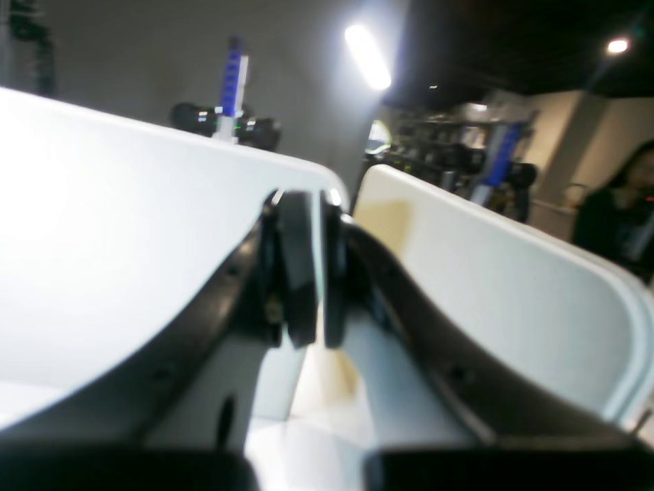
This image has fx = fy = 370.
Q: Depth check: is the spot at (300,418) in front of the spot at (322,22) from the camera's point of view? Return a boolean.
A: True
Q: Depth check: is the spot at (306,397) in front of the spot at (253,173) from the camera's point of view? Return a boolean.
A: False
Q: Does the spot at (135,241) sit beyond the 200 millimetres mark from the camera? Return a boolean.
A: True
